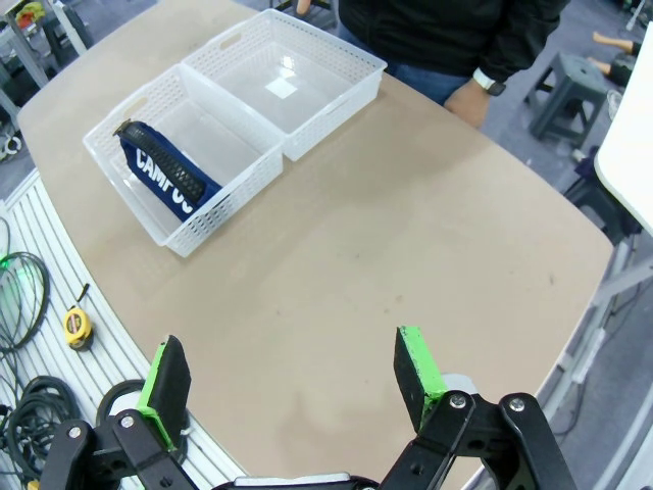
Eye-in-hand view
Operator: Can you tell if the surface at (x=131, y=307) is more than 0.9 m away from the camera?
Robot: no
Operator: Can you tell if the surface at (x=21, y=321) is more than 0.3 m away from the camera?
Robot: yes
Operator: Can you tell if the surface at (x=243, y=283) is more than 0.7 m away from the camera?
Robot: no
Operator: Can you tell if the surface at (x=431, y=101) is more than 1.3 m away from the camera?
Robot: no
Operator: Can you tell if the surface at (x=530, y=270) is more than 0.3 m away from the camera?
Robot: yes
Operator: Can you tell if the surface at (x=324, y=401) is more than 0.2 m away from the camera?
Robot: yes
